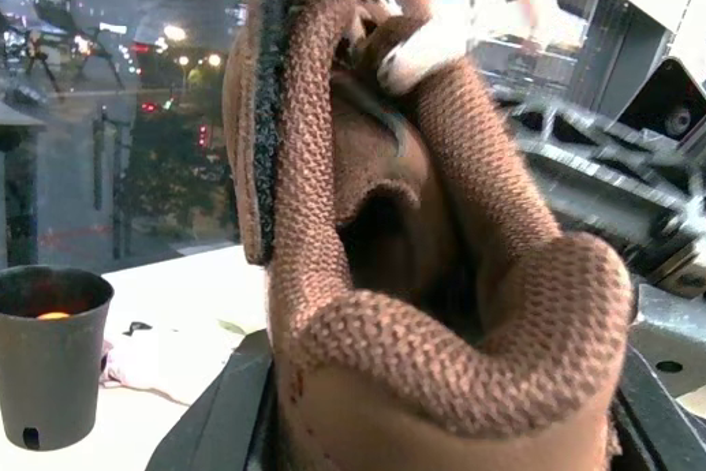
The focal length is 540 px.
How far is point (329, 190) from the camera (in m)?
0.07
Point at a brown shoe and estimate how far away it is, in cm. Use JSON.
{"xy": [454, 422], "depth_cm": 5.3}
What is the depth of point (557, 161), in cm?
9.6
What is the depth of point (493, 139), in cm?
7.0
